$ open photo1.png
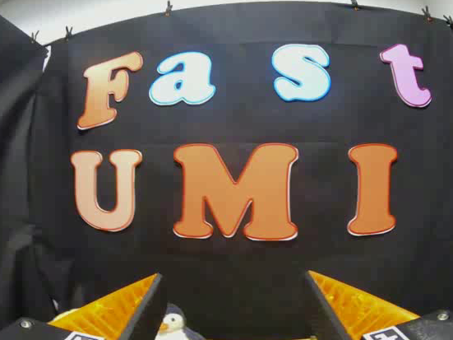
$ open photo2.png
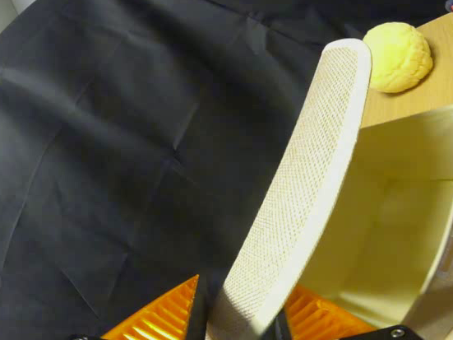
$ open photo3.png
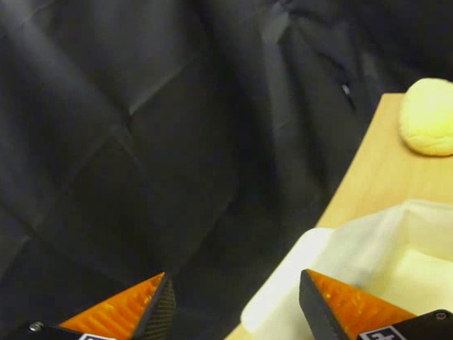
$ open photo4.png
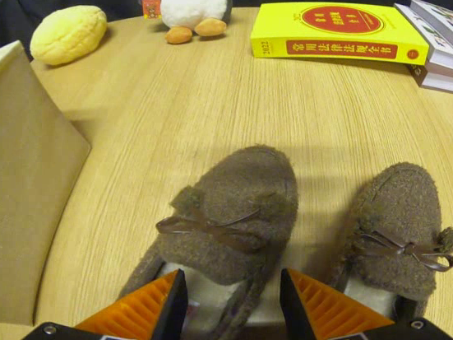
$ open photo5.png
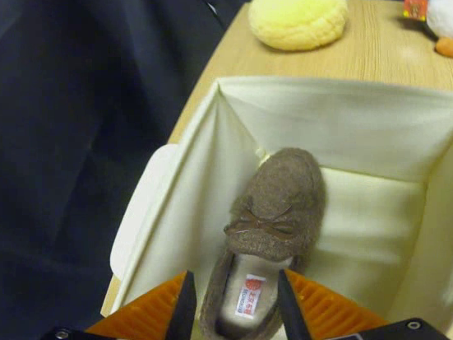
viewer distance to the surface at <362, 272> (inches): 9.7
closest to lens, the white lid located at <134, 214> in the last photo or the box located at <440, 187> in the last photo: box
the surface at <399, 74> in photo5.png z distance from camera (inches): 12.3
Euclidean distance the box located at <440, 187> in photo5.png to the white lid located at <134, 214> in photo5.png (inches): 17.2
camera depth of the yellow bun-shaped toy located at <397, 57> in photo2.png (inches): 15.0
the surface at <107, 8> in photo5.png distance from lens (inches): 21.0
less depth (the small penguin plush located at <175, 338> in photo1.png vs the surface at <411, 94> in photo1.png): small penguin plush located at <175, 338> in photo1.png
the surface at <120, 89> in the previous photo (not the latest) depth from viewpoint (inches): 14.8
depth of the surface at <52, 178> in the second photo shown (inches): 28.1
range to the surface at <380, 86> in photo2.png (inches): 17.7
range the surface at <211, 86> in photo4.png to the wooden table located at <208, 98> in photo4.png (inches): 1.1
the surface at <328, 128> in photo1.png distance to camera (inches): 30.1
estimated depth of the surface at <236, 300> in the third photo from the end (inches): 32.2
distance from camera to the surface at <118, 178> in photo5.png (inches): 29.6
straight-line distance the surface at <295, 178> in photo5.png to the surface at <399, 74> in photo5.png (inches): 10.5
